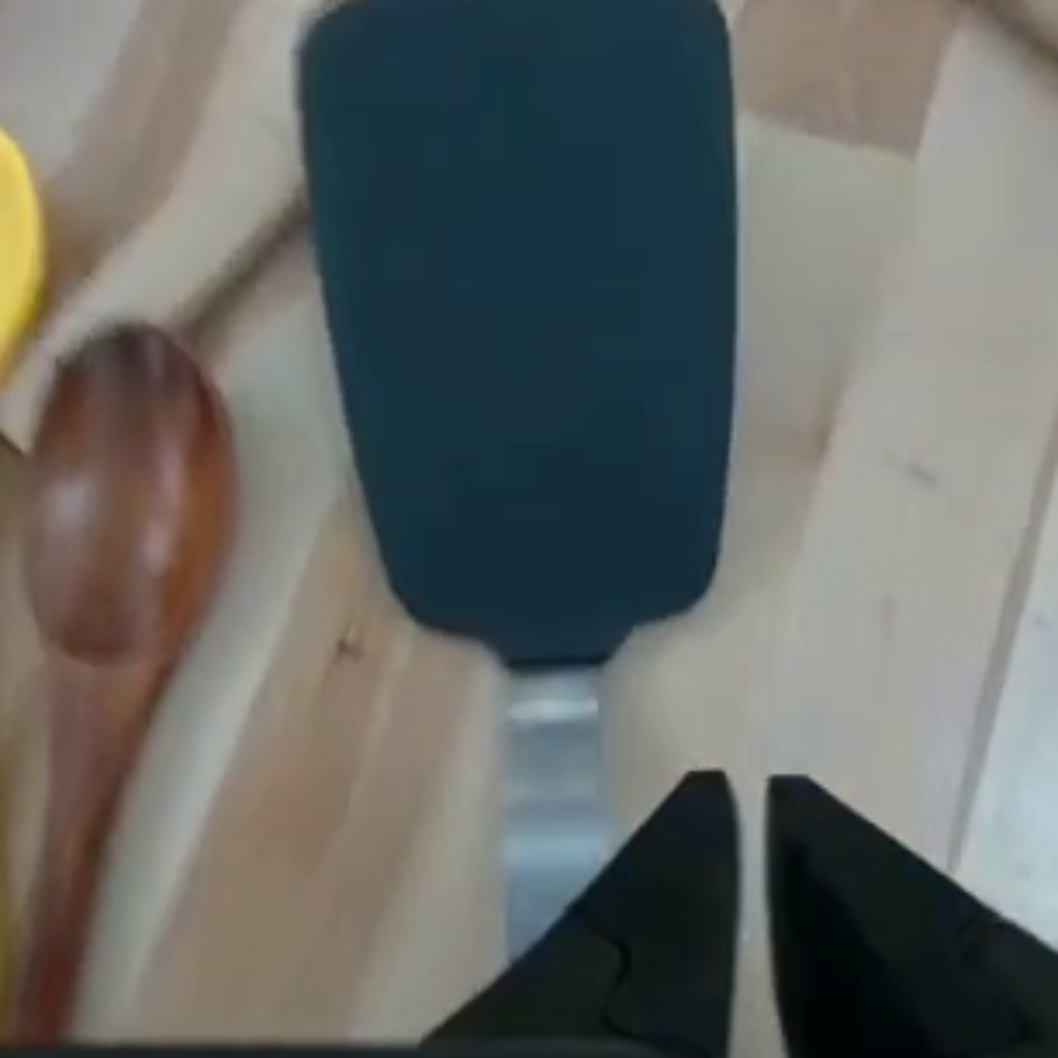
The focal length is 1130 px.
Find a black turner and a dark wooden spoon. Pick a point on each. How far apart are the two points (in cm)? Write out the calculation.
Black turner: pixel (516, 119), depth: about 19.7 cm
Dark wooden spoon: pixel (133, 461), depth: about 21.2 cm
Offset in the image plane: about 9.4 cm
Depth offset = 21.2 - 19.7 = 1.5 cm
Distance = sqrt(offset in the image plane^2 + depth offset^2) = sqrt(9.4^2 + 1.5^2) = 9.5 cm
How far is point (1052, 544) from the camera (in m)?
0.213
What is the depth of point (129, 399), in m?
0.213
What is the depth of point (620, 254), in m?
0.199
